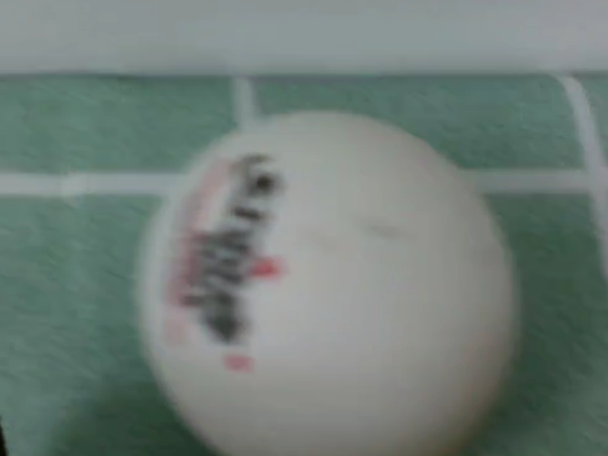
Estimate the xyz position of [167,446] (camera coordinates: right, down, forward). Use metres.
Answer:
(-0.015, 0.025, 0.129)

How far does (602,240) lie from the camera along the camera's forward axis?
0.150 meters

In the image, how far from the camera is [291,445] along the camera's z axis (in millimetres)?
106

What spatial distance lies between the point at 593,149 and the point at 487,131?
0.049 ft

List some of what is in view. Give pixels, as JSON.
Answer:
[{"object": "logo ball", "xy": [325, 297]}]

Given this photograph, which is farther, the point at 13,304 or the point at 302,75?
the point at 302,75

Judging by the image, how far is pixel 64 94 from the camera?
0.497 feet

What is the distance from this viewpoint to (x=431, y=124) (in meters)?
0.156

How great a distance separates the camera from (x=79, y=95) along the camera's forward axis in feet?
0.498

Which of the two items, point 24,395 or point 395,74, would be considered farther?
point 395,74

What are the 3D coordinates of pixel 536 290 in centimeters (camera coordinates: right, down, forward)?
(2.9, 0.8, 14.5)

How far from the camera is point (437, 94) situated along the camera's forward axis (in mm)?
159

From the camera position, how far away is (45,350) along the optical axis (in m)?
0.133

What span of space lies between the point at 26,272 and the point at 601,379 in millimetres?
71

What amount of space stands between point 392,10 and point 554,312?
0.155ft

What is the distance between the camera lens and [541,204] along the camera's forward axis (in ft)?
0.498
